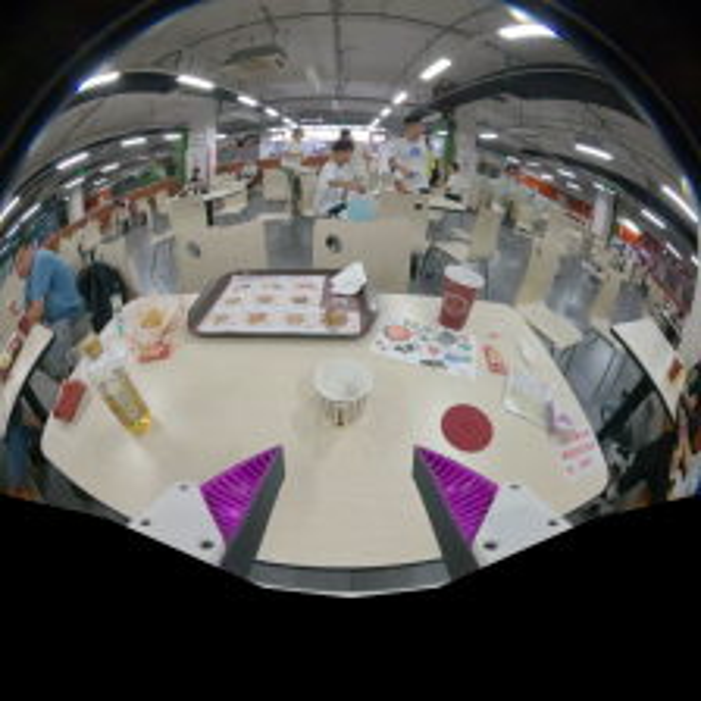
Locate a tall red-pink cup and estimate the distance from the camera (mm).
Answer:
(461, 295), 525 mm

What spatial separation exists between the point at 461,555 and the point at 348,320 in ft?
1.751

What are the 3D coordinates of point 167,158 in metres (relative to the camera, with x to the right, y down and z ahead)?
(-4.588, -4.740, 4.165)

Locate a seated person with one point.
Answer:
[45, 286]

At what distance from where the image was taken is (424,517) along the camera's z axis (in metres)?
0.278

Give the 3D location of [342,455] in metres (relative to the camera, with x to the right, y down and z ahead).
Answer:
(-0.013, 0.142, 0.347)

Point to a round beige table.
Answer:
(283, 439)

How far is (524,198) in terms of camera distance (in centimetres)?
467.3

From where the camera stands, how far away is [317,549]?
0.245 meters

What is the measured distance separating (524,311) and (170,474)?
1.675 metres

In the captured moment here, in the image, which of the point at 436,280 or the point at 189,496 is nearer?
the point at 189,496

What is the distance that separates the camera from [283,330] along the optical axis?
1.773 ft

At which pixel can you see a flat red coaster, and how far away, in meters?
(467, 427), 0.388 meters

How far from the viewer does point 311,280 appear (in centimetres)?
70.6

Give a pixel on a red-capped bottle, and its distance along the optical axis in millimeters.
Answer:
(126,395), 282 millimeters

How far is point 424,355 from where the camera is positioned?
1.688 ft

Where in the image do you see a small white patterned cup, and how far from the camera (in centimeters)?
[339,389], 42.0 centimeters

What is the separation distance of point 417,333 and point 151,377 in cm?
55.2

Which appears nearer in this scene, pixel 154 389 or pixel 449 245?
pixel 154 389

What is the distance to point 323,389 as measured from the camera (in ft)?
1.305

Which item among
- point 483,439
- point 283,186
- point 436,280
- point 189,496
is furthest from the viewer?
point 283,186

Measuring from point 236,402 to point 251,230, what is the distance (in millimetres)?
647

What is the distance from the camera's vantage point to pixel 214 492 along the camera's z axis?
8.9 cm
